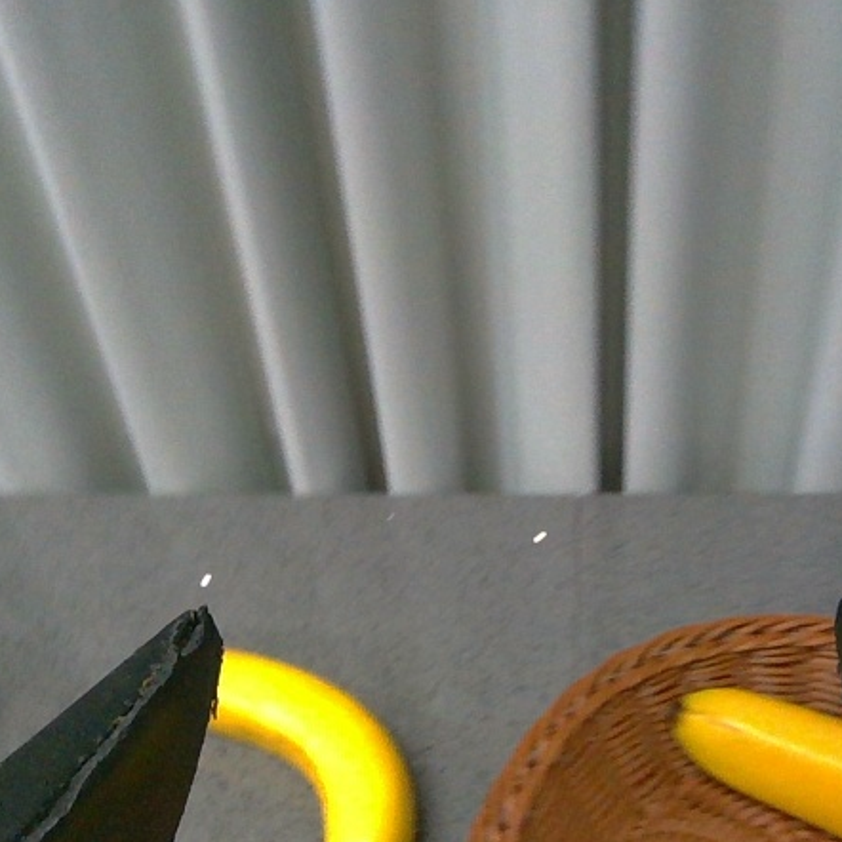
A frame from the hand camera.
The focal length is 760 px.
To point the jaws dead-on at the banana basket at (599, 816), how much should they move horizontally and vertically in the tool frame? 5.7 centimetres to the right, 21.5 centimetres down
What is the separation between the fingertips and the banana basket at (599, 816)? about 25.3 centimetres
